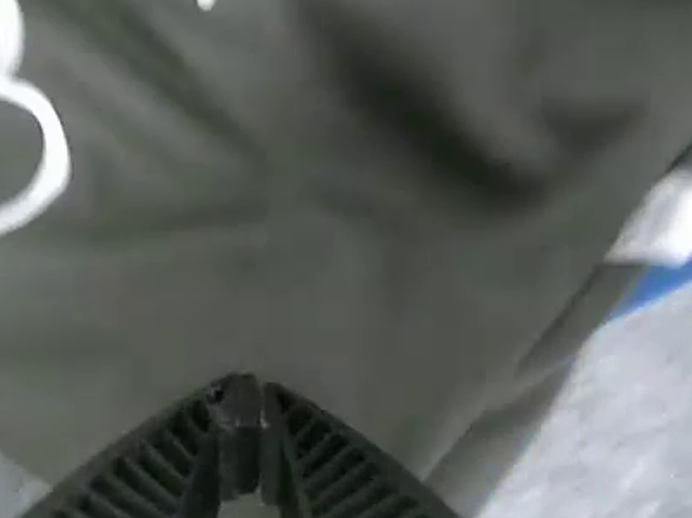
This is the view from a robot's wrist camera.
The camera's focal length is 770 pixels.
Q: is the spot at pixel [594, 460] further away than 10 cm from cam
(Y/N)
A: Y
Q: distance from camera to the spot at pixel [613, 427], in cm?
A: 24.5 cm, roughly.
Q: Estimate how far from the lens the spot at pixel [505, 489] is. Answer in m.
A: Approximately 0.245 m.
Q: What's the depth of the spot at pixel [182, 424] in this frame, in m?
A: That's 0.117 m.
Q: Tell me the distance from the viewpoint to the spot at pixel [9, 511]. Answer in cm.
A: 22.5 cm.
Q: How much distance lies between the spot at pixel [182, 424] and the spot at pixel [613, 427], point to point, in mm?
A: About 170 mm.
